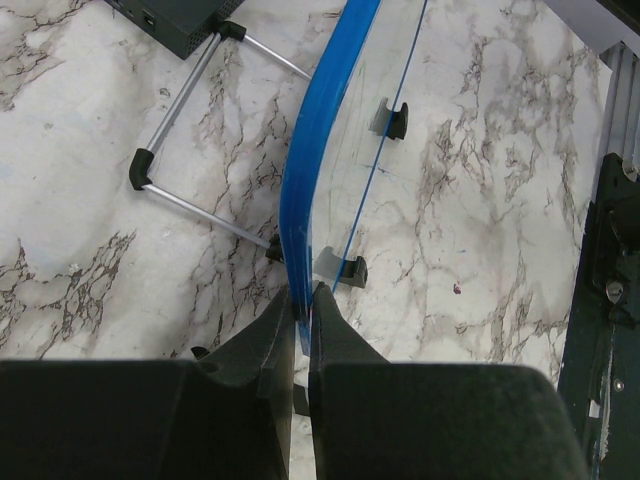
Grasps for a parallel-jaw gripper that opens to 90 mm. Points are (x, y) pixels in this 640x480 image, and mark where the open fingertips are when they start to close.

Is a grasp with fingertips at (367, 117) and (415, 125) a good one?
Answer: Yes

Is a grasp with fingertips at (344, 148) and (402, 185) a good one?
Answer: No

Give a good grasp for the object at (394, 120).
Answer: [[374, 124], [410, 131]]

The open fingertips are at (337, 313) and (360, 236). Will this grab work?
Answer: Yes

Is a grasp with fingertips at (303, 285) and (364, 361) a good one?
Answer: No

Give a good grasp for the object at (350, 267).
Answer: [[340, 247], [361, 304]]

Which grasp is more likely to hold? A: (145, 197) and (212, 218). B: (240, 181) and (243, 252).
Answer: A

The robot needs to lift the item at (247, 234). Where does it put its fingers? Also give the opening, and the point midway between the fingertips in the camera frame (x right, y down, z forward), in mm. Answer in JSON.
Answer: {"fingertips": [[191, 174], [191, 249]], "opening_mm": 50, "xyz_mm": [-84, -22, 249]}

